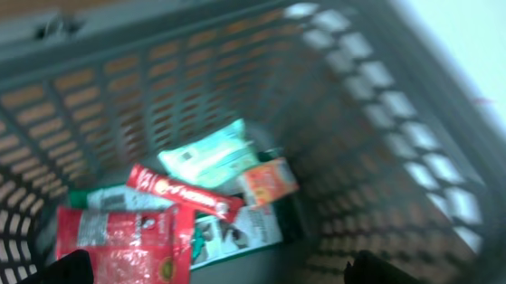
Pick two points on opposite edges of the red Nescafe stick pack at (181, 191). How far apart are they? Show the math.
Real size ≈ 15.2 cm
Edge pixels: (130, 174), (237, 211)
Size in the image = √((237 - 130)² + (211 - 174)²) = 113 px
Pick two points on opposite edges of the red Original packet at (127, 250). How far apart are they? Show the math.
Real size ≈ 15.7 cm
Edge pixels: (56, 249), (190, 252)
Size in the image = √((190 - 56)² + (252 - 249)²) = 134 px
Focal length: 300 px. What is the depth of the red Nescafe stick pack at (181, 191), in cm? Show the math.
Depth = focal length · real size / size in the image = 300 · 15.2 / 113 = 40.4 cm
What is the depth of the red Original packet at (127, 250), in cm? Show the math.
Depth = focal length · real size / size in the image = 300 · 15.7 / 134 = 35.1 cm
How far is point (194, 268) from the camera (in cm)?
38.0
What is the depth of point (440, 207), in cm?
26.1
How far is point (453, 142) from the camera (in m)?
0.236
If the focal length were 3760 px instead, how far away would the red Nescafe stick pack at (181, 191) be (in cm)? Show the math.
Depth = focal length · real size / size in the image = 3760 · 15.2 / 113 = 505.8 cm
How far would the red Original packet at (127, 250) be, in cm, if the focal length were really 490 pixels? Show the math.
Depth = focal length · real size / size in the image = 490 · 15.7 / 134 = 57.4 cm
